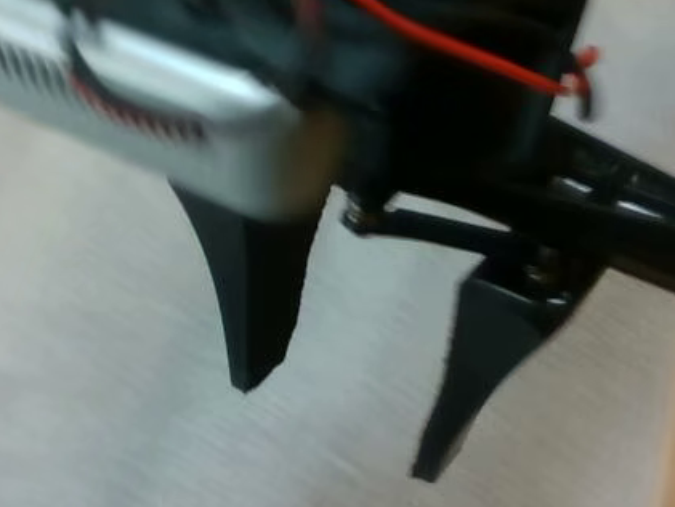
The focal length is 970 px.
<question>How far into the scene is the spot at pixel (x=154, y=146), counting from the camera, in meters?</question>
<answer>Approx. 0.167m</answer>
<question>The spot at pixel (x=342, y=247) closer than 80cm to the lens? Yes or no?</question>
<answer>Yes</answer>
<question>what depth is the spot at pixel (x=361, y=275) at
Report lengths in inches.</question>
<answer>Approx. 21.3in</answer>
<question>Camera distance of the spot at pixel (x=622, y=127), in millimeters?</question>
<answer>Approx. 558mm</answer>
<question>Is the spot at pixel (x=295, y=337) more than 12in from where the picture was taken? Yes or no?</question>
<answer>Yes</answer>
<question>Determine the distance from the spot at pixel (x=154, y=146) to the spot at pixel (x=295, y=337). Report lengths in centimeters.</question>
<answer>Approx. 36.5cm</answer>
